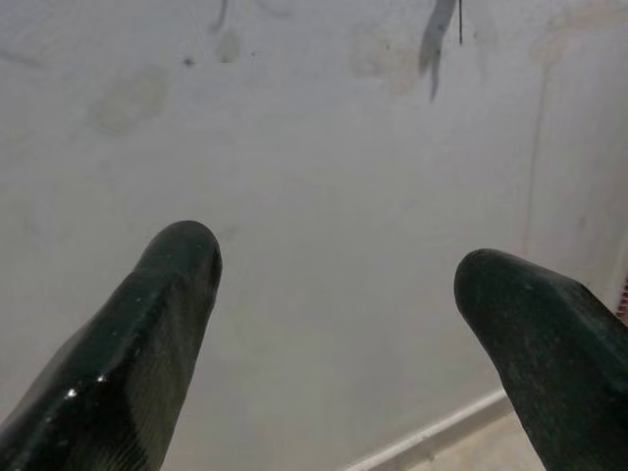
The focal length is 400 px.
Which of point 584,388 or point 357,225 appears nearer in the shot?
point 584,388

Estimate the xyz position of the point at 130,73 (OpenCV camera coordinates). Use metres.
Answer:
(-0.166, -0.149, 0.368)

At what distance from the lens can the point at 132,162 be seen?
0.40m

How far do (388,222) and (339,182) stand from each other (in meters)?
0.11

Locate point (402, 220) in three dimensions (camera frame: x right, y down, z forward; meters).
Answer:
(0.130, -0.021, 0.574)

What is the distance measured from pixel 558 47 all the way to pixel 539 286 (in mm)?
613

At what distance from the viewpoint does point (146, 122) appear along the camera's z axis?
0.39 metres

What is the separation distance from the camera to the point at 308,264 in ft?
1.78

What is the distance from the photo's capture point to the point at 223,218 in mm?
467

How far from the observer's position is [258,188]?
0.47m

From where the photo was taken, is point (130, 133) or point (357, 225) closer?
point (130, 133)

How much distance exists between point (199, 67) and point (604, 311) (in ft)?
1.30

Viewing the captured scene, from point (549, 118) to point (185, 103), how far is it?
0.53m

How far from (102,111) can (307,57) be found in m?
0.21

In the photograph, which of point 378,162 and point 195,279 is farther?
point 378,162

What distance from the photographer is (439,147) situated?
21.32 inches

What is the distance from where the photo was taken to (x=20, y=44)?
0.33 m

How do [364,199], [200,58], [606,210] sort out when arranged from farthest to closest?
[606,210] → [364,199] → [200,58]

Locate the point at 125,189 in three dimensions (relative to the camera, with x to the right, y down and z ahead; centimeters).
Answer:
(-19.1, -4.6, 41.2)

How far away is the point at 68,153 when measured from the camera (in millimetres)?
379

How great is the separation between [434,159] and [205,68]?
31.9 centimetres

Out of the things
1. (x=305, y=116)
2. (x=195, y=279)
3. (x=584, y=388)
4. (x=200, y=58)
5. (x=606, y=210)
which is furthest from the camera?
(x=606, y=210)

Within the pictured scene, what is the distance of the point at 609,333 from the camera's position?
0.208ft
